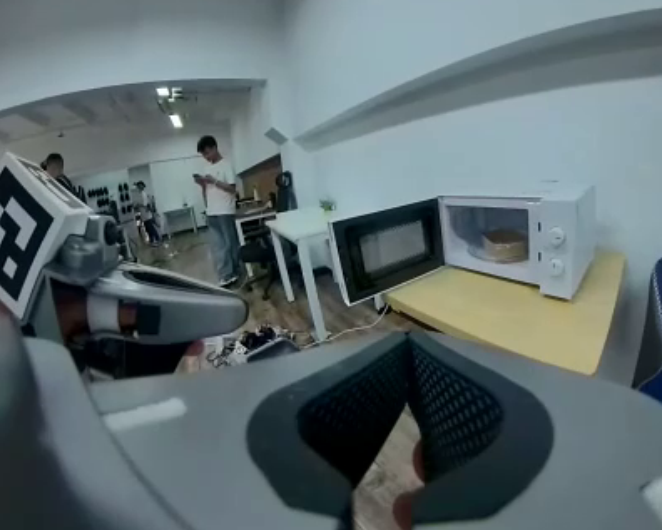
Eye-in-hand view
The scene depth at the spot at pixel <305, 154> is 2.6 m.
The scene depth at the spot at pixel <268, 330> is 1.9 m.
The scene depth at the spot at pixel <318, 239> is 1.7 m.
The scene depth at the spot at pixel <306, 20> is 1.7 m.
The scene depth at the spot at pixel <211, 79> is 2.1 m.
